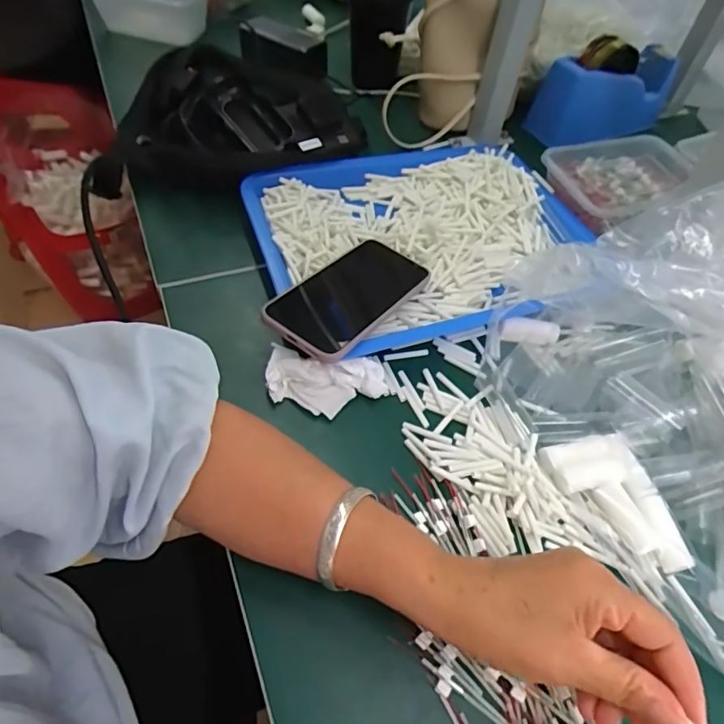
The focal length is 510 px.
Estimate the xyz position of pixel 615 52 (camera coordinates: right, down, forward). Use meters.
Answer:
(0.305, -0.372, 0.612)

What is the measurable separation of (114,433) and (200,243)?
0.868ft

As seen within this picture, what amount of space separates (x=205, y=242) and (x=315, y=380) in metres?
0.191

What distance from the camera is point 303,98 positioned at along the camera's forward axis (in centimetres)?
51.2

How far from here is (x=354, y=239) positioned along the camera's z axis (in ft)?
1.569

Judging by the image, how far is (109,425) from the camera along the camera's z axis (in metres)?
0.267

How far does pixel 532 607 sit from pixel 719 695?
192 mm

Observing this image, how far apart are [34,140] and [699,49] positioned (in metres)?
1.252

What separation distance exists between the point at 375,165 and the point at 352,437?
306 millimetres

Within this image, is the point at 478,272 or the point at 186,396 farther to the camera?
the point at 478,272

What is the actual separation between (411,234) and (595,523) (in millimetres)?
295

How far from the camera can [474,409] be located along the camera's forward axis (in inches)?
15.90

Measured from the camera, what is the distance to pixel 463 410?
404 mm

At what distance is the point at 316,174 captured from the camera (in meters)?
0.524

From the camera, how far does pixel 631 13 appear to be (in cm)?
65.7

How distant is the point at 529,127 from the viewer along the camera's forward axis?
2.159 feet

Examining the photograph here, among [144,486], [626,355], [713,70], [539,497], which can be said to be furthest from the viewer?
[713,70]

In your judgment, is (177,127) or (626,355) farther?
(177,127)

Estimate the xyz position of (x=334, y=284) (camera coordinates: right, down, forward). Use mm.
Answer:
(-24, -68, 445)

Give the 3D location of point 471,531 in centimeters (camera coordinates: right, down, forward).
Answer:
(7.4, 11.4, 34.4)

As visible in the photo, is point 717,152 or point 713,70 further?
point 713,70

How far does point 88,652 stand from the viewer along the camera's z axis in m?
0.378

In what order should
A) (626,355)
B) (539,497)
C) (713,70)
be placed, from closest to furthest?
(539,497), (626,355), (713,70)
